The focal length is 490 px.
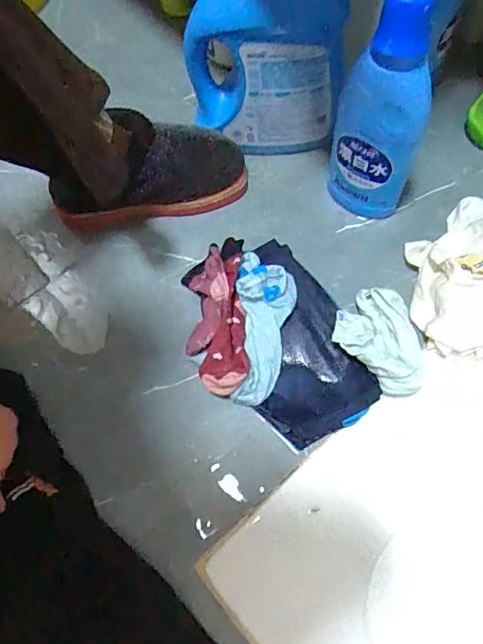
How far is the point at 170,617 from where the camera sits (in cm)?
46.7

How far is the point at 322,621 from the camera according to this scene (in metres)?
0.45

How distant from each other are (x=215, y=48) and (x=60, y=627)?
59.7 cm

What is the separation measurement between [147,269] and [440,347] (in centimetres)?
34.4

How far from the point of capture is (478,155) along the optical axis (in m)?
0.62

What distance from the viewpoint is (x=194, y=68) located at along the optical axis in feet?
1.81

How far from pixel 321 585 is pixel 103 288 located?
1.318 ft

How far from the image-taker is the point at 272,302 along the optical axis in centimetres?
52.6

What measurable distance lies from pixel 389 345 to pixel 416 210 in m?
0.19

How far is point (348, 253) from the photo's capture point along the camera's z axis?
590 mm

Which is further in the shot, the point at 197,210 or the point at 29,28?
the point at 197,210

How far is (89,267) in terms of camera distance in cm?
60.5

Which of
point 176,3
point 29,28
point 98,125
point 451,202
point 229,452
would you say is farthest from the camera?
point 176,3

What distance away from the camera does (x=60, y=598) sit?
486mm

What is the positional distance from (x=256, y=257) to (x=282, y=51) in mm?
207

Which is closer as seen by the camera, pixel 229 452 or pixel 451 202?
pixel 229 452

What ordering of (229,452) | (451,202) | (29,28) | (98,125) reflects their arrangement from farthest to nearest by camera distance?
(451,202) > (229,452) > (98,125) > (29,28)

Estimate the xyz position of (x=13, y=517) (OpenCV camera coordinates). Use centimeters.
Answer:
(-23.4, 20.0, 50.5)

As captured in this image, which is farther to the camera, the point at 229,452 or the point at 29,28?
the point at 229,452

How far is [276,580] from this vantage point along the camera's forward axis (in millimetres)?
465

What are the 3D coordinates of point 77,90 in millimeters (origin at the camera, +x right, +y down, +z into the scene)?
(-140, -197, 421)

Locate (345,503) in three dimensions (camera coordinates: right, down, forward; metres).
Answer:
(0.101, 0.177, 0.483)

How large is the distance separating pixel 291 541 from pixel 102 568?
0.19m
